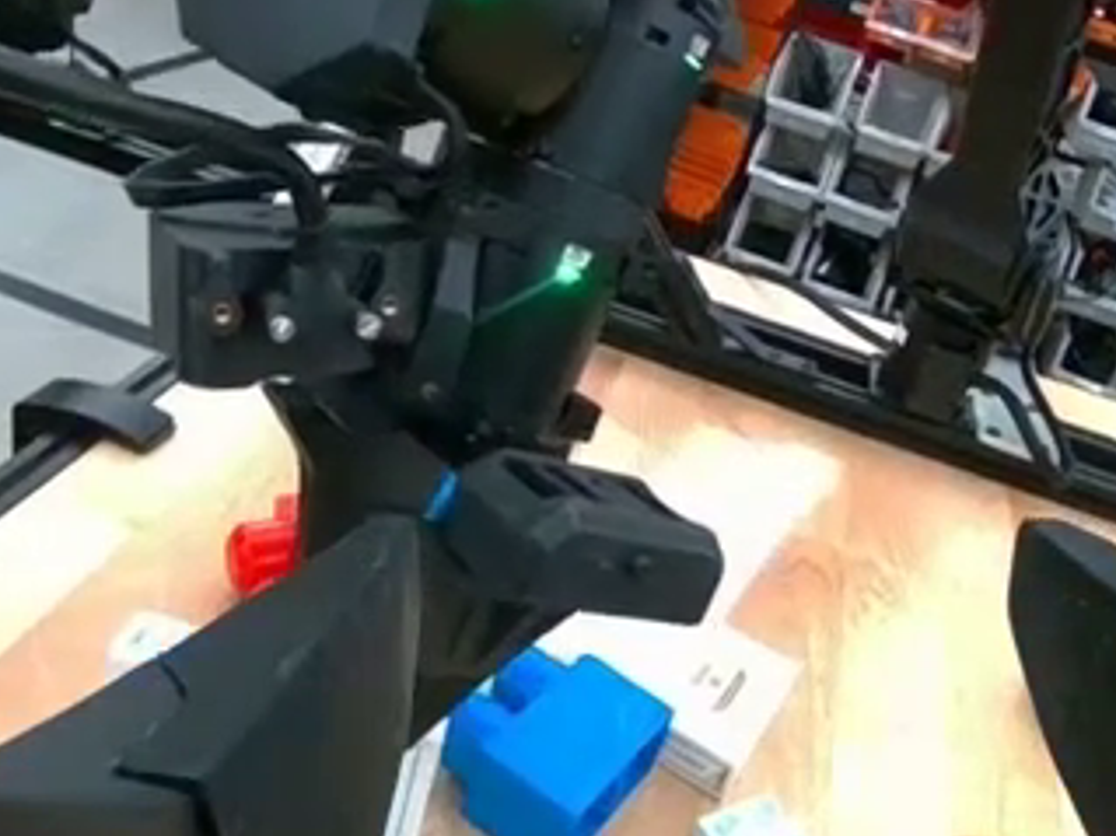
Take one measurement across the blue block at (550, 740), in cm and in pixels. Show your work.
True size ~ 6.8 cm
Endpoints: (484, 828), (607, 667)
Size in the image = sqrt((607 - 484)**2 + (828 - 667)**2) = 203 px
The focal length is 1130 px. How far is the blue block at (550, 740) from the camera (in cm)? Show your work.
Distance = focal length * true size / size in the image = 1130 * 6.8 / 203 = 37.9 cm
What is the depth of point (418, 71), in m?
0.208
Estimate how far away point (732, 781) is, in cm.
40.3
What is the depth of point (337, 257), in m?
0.234
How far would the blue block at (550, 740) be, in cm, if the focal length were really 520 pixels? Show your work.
Distance = focal length * true size / size in the image = 520 * 6.8 / 203 = 17.4 cm
